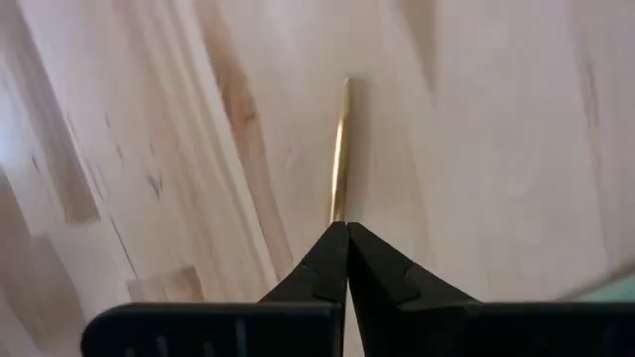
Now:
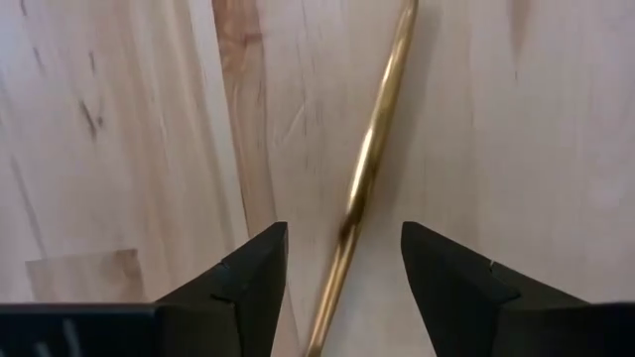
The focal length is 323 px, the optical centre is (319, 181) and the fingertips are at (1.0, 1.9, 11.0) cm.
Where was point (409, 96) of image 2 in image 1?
[359, 140]
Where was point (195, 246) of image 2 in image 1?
[233, 259]
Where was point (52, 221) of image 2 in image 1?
[138, 253]
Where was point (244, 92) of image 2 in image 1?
[250, 153]
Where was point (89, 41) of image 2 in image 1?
[149, 137]
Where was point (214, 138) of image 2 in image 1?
[235, 186]
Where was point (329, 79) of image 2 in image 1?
[304, 136]
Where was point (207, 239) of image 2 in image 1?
[240, 254]
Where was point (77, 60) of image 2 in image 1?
[143, 150]
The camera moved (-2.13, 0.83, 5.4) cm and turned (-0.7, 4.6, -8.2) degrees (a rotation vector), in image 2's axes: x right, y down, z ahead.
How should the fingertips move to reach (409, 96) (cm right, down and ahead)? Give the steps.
In image 1: (359, 140)
Lens distortion: small
With the camera's turn undone = (359, 140) rotated by (0.7, -4.6, 8.2) degrees = (339, 141)
Shift in x = 339 - 409 = -70 px
Pixels from centre = 339 - 319 = 20 px
Depth = (focal length · move right - pixels from centre · move ahead) / shift = (323 · (-2.13) - 20 · 5.4) / (-70) = (-687.99 - 108) / (-70) = -795.99 / (-70) = 11.4 cm
Right of the camera = (x - centre x) · depth / focal length = (409 - 319) · 11.4 / 323 = 3.2 cm
Down from the camera = (y - centre y) · depth / focal length = (96 - 181) · 11.4 / 323 = -3.0 cm
Offset = (right, down, depth) - fingertips = (3.2, -3.0, 11.4) - (1.0, 1.9, 11.0) = (2.2, -4.9, 0.4) cm
Between the fingers? no
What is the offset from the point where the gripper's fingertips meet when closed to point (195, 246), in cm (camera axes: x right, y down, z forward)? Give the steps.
In image 1: (233, 259)
Lens distortion: small
With the camera's turn undone = (233, 259) rotated by (0.7, -4.6, 8.2) degrees = (195, 242)
Shift in y = 242 - 246 = -4 px, too small to triangulate
Estimated depth ≈ 12.3 cm
Right of the camera = (x - centre x) · depth / focal length = (195 - 319) · 12.3 / 323 = -4.7 cm
Down from the camera = (y - centre y) · depth / focal length = (246 - 181) · 12.3 / 323 = 2.5 cm
Offset = (right, down, depth) - fingertips = (-4.7, 2.5, 12.3) - (1.0, 1.9, 11.0) = (-5.7, 0.6, 1.3) cm
Between the fingers? no
